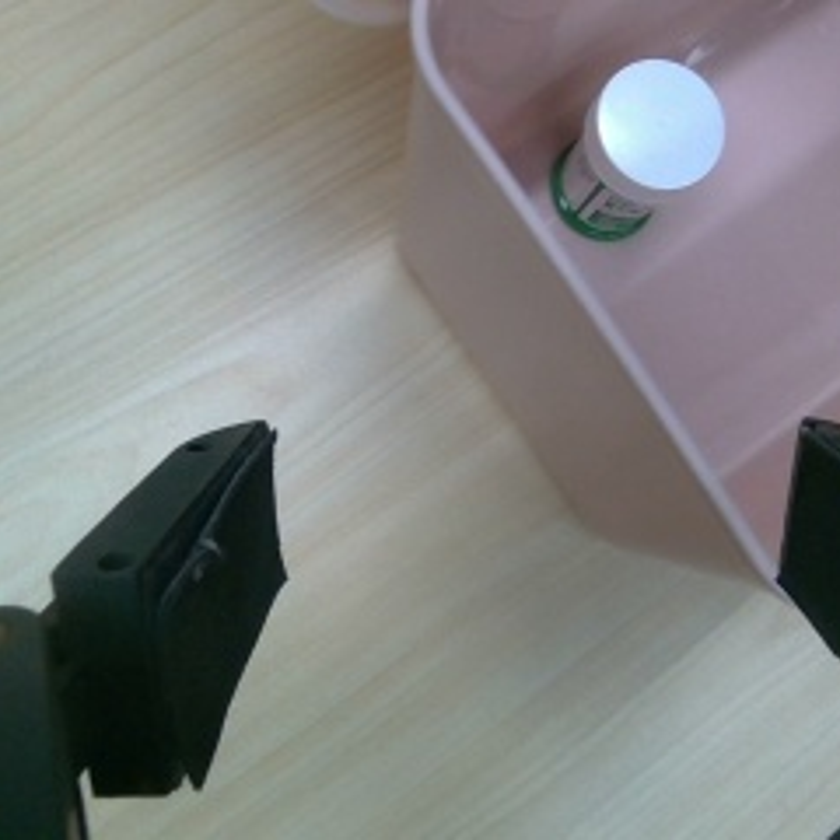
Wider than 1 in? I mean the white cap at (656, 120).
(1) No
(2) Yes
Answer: 2
